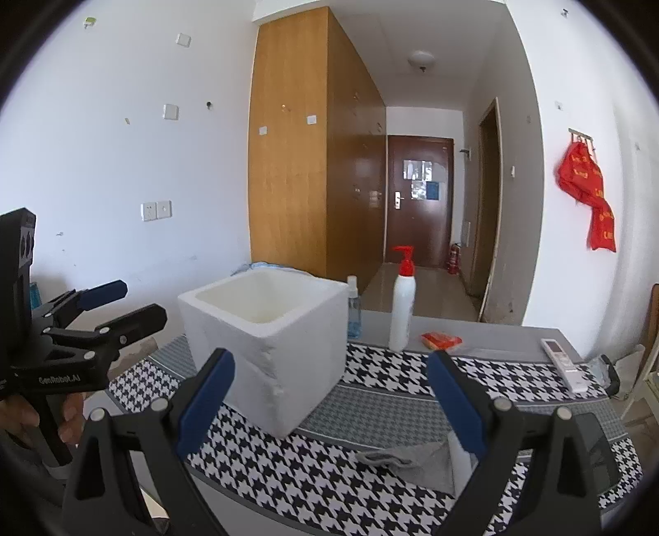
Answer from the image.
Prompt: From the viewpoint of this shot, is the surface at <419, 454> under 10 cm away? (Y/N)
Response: N.

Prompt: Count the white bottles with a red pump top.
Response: One

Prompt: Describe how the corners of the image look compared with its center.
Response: The corners are dark from vignetting, while the center is bright and clear.

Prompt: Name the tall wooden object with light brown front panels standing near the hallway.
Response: A wooden cabinet

